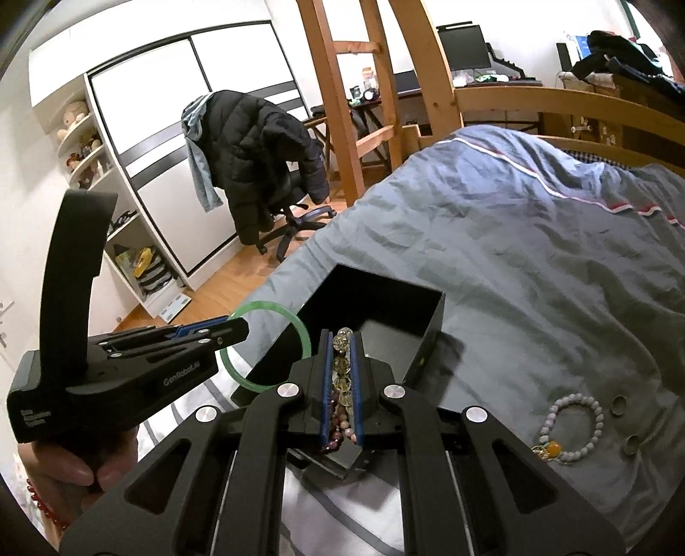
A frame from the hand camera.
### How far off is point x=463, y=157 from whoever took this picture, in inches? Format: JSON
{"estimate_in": 15.0}

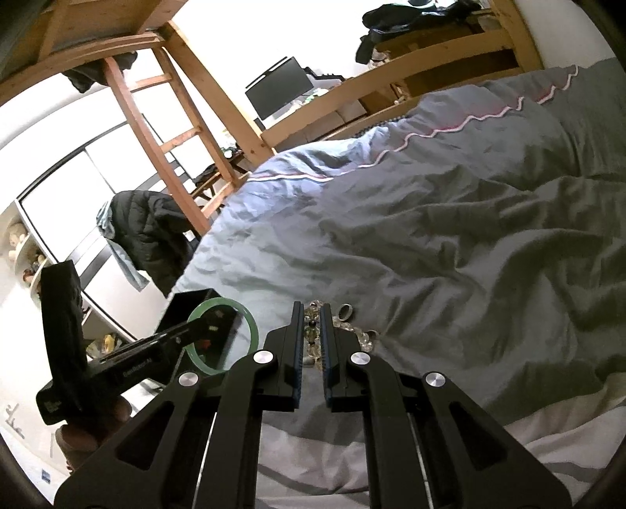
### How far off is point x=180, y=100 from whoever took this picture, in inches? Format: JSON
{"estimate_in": 27.0}

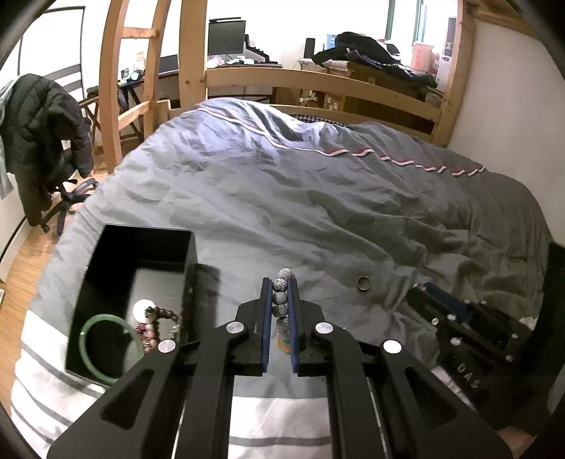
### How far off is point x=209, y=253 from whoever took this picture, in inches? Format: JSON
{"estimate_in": 10.7}

